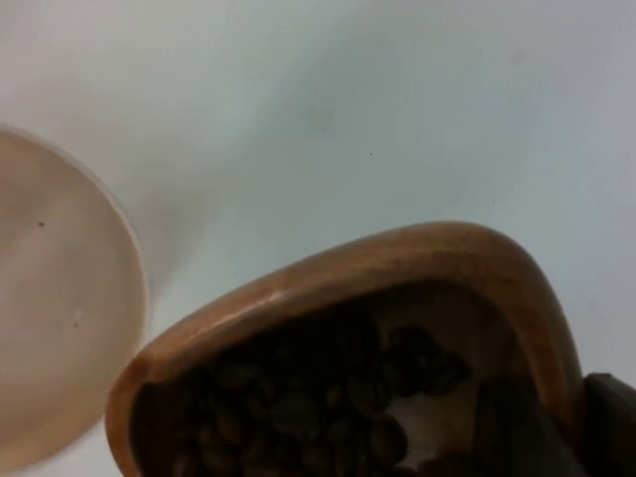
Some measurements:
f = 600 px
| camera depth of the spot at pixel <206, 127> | 38.6 centimetres. |
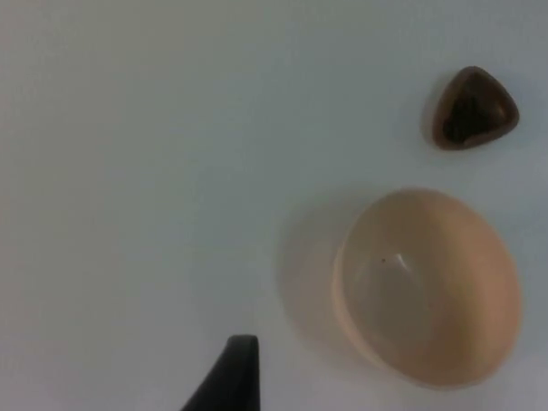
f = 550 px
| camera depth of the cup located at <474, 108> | 52.2 centimetres. |
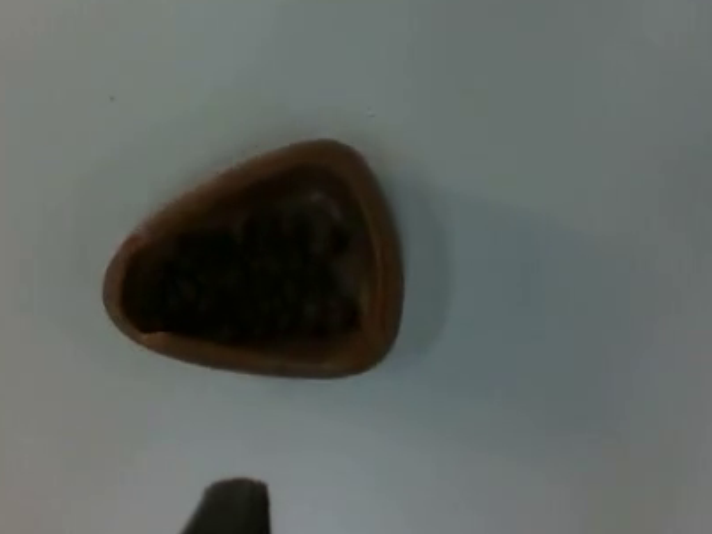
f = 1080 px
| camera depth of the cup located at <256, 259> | 34.7 centimetres. |
